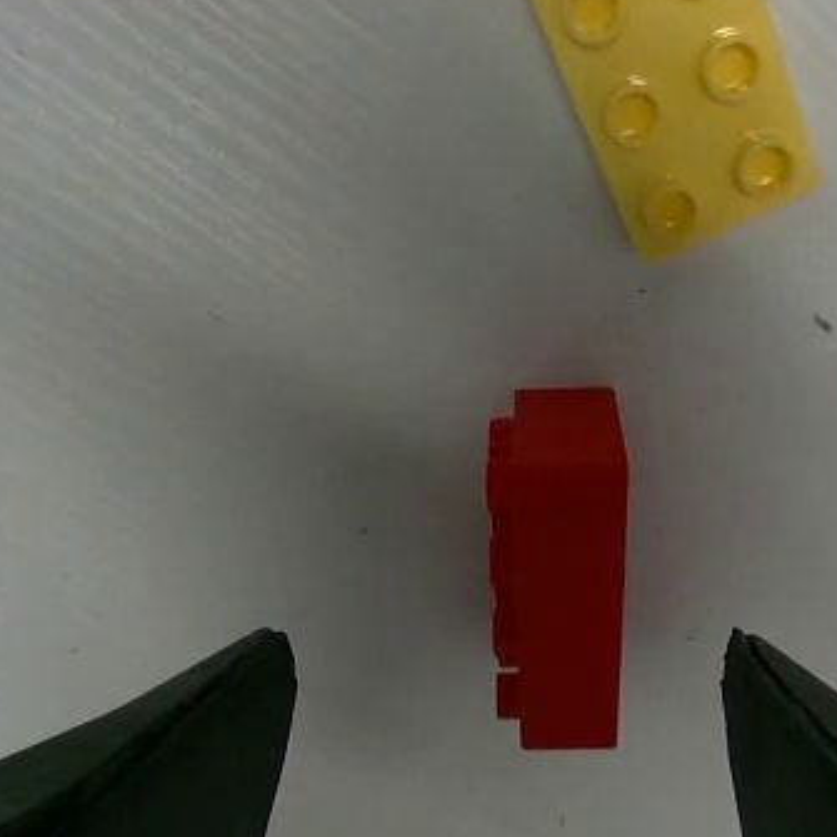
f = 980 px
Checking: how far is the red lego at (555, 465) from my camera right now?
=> 0.157 m.
